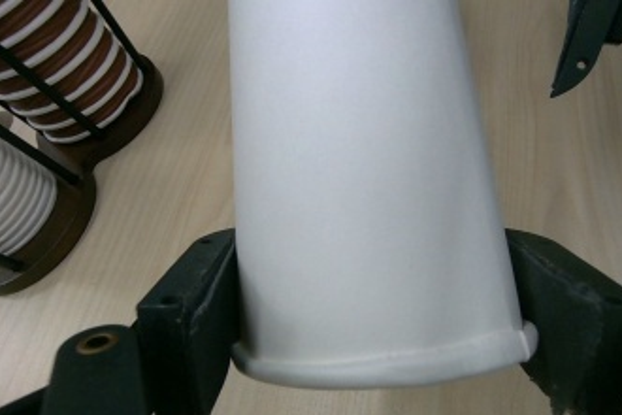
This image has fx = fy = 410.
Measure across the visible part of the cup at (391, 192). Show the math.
Real span: about 5.0 cm
Edge pixels: (233, 195), (492, 191)
Apparent span = sqrt((492 - 233)^2 + (195 - 191)^2) = 259 px
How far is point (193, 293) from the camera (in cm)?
6.5
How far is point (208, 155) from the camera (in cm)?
26.8
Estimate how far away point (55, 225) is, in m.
0.260
